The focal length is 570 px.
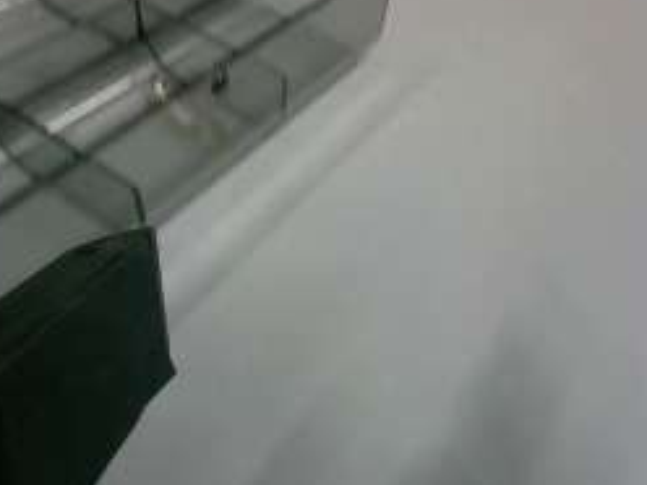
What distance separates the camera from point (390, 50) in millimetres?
231

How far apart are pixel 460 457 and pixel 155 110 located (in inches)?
5.63

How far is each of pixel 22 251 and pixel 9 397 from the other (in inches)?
4.29

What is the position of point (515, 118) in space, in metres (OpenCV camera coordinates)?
(0.075, -0.049, 0.214)

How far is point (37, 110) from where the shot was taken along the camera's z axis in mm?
187

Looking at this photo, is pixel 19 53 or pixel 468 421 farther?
pixel 19 53

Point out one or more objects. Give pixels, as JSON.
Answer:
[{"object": "box", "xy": [30, 100]}]

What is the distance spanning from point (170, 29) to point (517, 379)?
6.58 inches

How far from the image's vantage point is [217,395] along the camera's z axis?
140 millimetres

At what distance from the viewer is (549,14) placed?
0.266 m

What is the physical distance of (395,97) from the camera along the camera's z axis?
213 millimetres

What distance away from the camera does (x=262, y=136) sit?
19.0 centimetres

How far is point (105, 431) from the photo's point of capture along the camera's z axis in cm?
7.6

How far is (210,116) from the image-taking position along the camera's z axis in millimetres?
154

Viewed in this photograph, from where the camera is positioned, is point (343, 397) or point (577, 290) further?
point (577, 290)

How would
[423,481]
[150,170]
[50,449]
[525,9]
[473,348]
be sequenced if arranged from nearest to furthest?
[50,449], [423,481], [473,348], [150,170], [525,9]

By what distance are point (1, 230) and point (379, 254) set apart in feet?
0.336

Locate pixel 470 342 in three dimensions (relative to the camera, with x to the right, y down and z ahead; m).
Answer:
(0.041, 0.028, 0.154)
